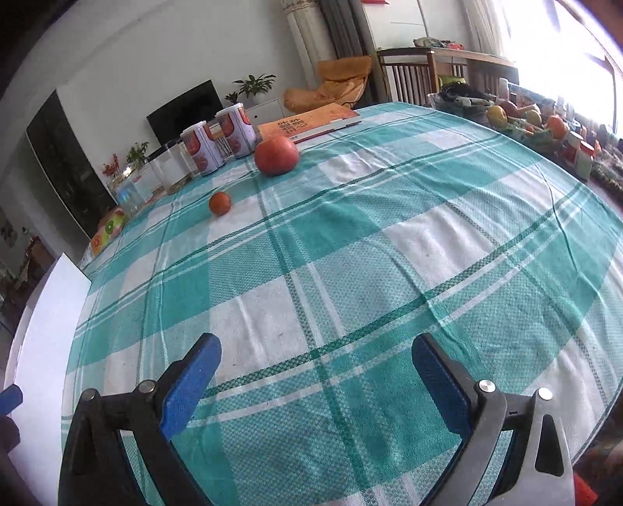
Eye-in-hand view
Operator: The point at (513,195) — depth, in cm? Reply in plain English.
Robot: The picture puts the point at (513,195) at a depth of 19.0 cm.
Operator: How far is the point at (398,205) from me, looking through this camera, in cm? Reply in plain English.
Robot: The depth of the point at (398,205) is 22.3 cm.
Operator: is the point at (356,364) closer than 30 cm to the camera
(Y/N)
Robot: Y
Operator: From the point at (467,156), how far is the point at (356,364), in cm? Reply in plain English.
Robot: Taking depth into account, the point at (467,156) and the point at (356,364) are 30.9 cm apart.
